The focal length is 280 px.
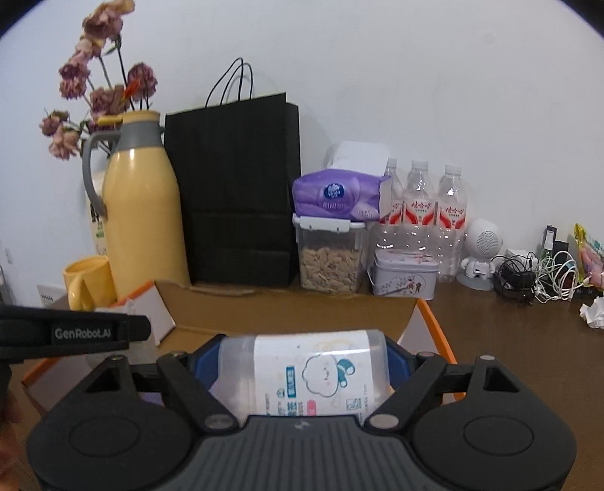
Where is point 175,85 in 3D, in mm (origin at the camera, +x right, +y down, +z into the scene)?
(-296, -435, 496)

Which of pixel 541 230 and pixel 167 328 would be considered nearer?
pixel 167 328

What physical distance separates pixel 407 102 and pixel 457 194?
201 millimetres

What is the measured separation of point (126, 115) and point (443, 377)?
0.478m

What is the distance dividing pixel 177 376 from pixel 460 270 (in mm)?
572

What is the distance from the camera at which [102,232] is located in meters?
0.458

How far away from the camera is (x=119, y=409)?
52 millimetres

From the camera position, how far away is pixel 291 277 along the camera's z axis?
496 mm

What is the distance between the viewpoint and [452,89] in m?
0.410

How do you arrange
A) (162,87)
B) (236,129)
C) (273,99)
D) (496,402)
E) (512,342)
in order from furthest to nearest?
(162,87) > (236,129) > (273,99) > (512,342) > (496,402)

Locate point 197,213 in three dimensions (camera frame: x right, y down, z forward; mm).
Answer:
(-194, -110, 485)

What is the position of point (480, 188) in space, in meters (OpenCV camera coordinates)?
(0.361, -0.172, 0.471)

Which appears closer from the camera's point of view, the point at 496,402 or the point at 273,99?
the point at 496,402

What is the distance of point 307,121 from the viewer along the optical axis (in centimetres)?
49.1

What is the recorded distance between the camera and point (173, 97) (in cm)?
50.7

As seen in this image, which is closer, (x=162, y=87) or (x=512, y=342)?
(x=512, y=342)

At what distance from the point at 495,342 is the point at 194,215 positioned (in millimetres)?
536

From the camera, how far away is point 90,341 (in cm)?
8.8

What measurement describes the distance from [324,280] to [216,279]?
0.679 feet

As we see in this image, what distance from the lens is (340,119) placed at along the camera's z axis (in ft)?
1.573

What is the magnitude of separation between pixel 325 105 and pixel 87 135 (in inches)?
20.19

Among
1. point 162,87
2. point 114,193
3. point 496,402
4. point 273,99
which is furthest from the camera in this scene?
point 162,87

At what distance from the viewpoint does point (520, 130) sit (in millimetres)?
402
